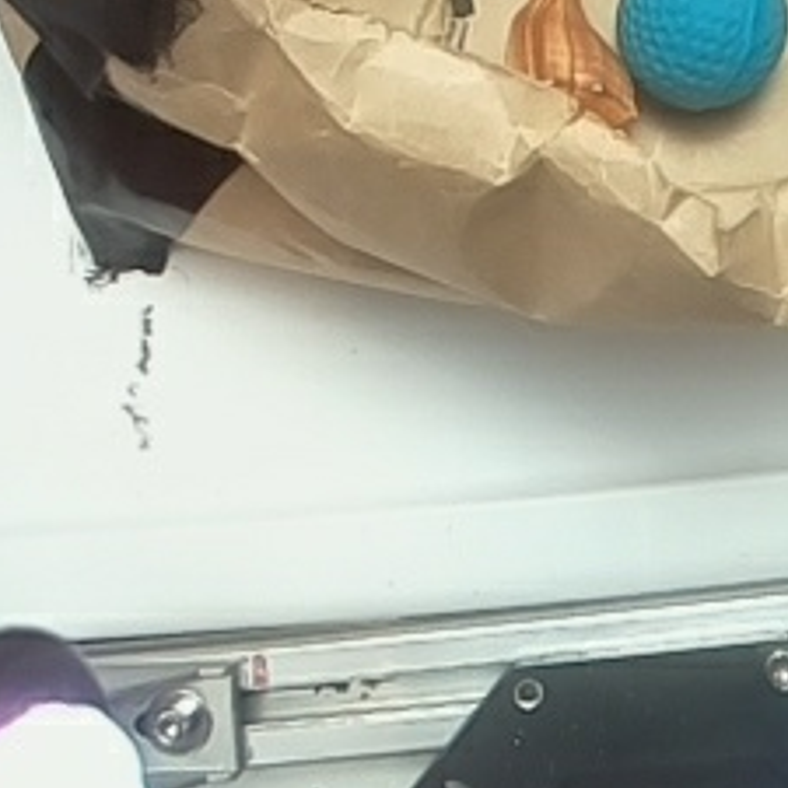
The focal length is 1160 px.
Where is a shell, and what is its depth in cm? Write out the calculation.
Position in the image: (569, 26)
Opposite edges: (504, 50), (589, 17)
Apparent size = √((589 - 504)² + (50 - 17)²) = 91 px
Physical size ≈ 2.2 cm
Depth = focal length × physical size / apparent size = 1160 × 2.2 / 91 = 28.0 cm
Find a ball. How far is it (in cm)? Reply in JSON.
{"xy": [702, 26], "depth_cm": 26.9}
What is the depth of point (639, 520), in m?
0.287
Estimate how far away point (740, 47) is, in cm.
27.0
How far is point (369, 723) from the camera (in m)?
0.284
